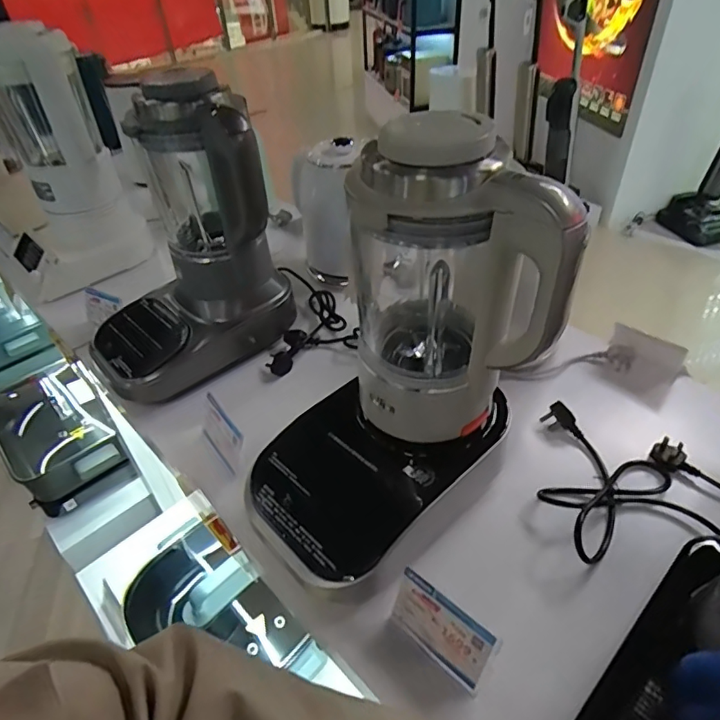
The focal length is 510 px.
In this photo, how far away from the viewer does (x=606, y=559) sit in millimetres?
525

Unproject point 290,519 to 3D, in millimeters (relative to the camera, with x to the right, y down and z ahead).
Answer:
(-71, 161, 512)

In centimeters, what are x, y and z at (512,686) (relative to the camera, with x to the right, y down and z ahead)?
(13.3, 28.5, 44.2)

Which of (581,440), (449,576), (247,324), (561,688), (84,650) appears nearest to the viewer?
(84,650)

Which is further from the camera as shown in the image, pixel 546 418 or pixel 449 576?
pixel 546 418

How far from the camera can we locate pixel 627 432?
28.64 inches

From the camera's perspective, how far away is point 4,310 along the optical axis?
1.38 metres

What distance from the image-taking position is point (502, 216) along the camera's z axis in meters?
0.37

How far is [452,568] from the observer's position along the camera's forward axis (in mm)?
512

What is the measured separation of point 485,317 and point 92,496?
1073 mm

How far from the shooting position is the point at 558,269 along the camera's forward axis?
36.2 centimetres

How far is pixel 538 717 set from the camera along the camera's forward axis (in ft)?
1.39

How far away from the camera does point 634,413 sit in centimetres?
72.6

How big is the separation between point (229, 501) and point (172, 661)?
28.1cm

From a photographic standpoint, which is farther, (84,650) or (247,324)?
(247,324)

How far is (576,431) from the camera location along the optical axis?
25.25 inches

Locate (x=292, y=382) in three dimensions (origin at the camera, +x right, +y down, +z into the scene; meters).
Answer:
(-0.100, 0.033, 0.757)

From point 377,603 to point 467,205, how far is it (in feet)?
1.25

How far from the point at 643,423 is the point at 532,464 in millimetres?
220

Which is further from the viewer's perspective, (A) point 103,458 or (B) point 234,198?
(A) point 103,458

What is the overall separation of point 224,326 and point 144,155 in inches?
9.71

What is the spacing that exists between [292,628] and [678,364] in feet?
2.21

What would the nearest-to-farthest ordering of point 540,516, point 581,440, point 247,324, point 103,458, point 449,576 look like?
point 449,576, point 540,516, point 581,440, point 247,324, point 103,458
